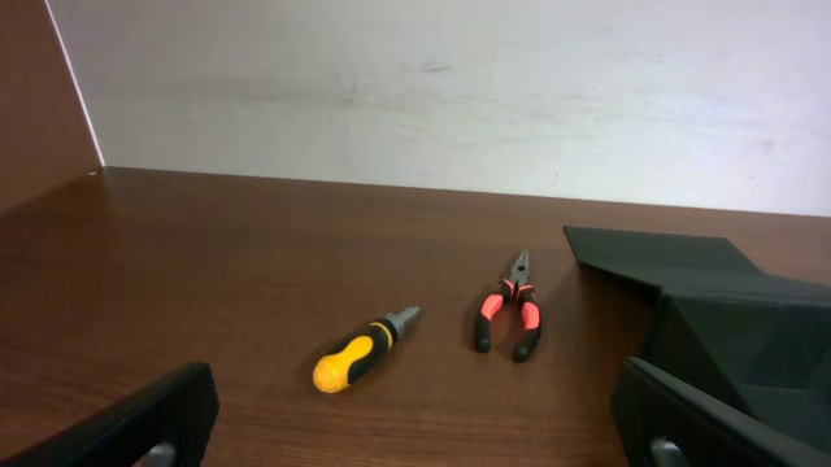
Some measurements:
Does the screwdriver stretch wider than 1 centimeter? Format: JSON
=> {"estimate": true}
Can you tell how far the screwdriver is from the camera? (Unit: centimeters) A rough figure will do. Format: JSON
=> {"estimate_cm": 29}
